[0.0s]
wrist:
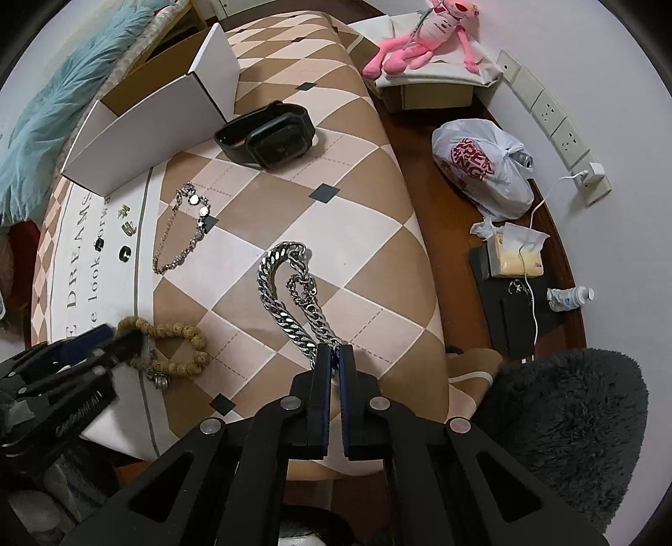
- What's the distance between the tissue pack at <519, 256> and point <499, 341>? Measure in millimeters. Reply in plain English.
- Straight line: 202 millimetres.
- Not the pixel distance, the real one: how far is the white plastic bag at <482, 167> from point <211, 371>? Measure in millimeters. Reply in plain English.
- About 563 millimetres, straight-line.
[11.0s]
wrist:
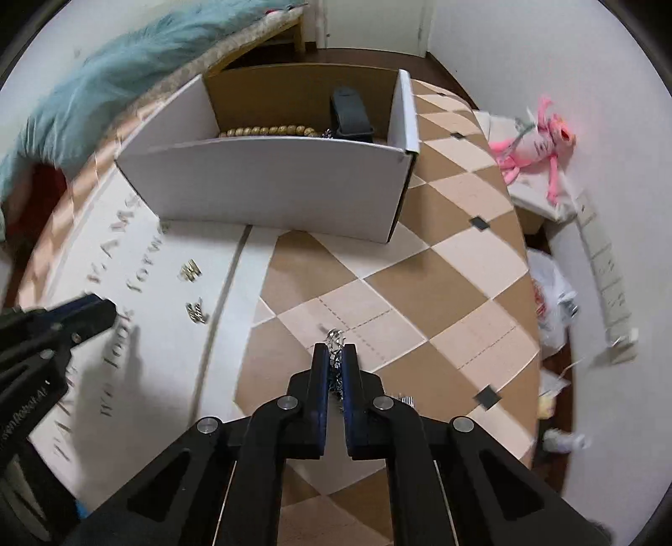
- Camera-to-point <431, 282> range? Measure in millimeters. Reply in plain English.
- It's roughly 147 millimetres from the lens.
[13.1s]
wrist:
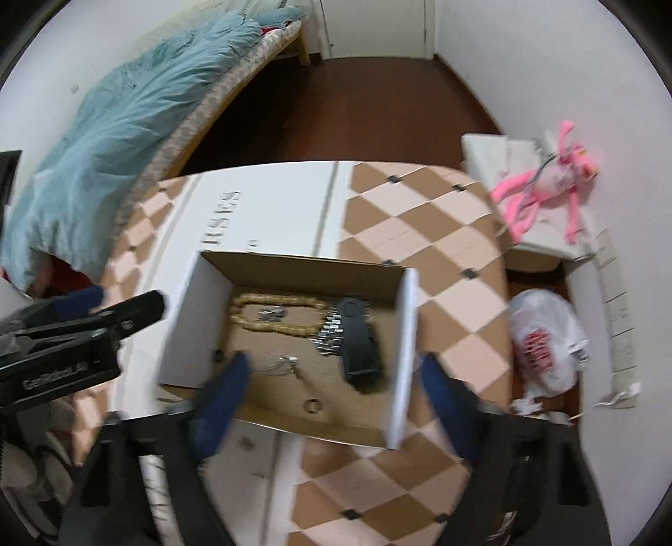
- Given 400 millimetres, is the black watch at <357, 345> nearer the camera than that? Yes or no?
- Yes
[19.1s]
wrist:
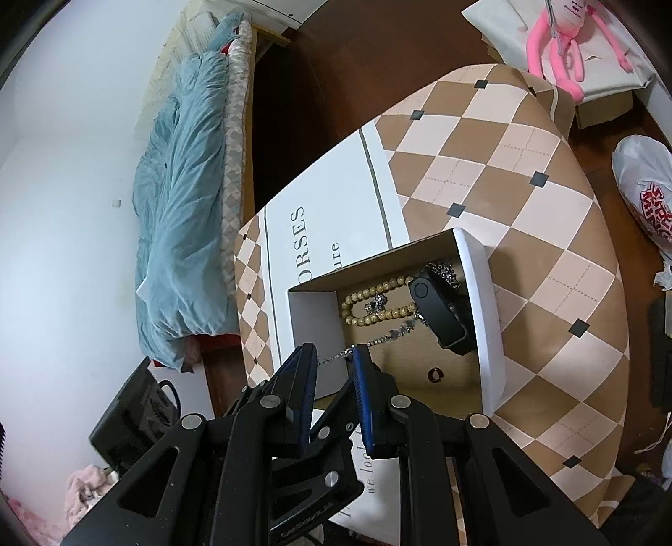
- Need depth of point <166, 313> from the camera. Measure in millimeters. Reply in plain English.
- It's 505 millimetres away.
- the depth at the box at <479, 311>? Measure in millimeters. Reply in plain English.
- Around 130 millimetres.
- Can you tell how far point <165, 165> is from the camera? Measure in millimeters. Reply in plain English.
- Depth: 1411 millimetres.
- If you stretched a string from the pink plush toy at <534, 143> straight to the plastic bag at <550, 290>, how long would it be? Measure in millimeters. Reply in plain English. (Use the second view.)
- Somewhere around 426 millimetres.
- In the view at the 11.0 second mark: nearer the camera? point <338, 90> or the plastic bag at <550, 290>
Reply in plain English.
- That would be point <338, 90>.
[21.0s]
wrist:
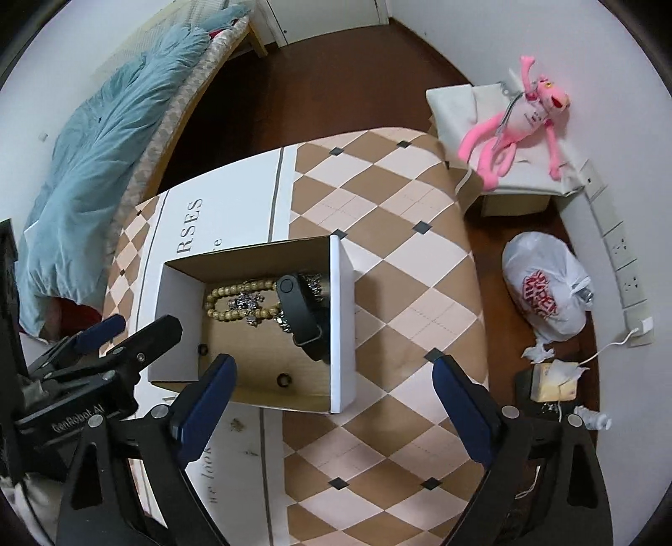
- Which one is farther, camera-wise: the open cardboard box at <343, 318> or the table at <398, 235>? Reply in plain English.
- The table sits farther back.
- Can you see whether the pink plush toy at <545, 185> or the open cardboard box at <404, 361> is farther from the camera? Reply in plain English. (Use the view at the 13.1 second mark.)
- The pink plush toy, by depth.
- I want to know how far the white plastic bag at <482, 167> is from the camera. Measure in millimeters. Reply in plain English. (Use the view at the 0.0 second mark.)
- It's 430 millimetres away.
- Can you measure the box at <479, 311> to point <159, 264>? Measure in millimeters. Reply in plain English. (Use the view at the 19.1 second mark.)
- Just about 624 millimetres.
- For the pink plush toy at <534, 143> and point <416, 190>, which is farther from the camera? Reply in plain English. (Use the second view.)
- Farther: the pink plush toy at <534, 143>
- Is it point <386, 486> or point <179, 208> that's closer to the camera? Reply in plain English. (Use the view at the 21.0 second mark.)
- Point <386, 486>.
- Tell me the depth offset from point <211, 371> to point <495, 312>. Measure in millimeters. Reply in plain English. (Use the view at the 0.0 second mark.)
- 380 millimetres behind.
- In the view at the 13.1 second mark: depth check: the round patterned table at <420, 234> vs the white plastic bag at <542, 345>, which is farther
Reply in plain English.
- The white plastic bag sits farther back.
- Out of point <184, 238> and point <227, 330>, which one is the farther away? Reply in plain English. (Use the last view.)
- Point <184, 238> lies farther out.
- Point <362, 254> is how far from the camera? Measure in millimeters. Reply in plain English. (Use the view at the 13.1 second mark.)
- 261 millimetres or so.
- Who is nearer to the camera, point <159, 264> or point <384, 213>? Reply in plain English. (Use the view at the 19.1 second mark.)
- Point <384, 213>, I think.
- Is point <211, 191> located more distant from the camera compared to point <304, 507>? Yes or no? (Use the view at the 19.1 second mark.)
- Yes
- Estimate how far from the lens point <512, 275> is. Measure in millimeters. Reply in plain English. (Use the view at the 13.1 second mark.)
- About 653 millimetres from the camera.
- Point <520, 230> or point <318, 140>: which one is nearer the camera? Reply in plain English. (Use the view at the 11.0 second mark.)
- Point <318, 140> is in front.
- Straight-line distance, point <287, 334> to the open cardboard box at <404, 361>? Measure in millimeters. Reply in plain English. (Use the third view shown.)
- About 123 millimetres, straight-line.
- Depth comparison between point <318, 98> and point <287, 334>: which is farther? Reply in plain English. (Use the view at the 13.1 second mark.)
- Farther: point <318, 98>
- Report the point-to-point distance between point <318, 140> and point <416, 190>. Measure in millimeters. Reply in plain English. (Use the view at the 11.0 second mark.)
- Around 107 millimetres.
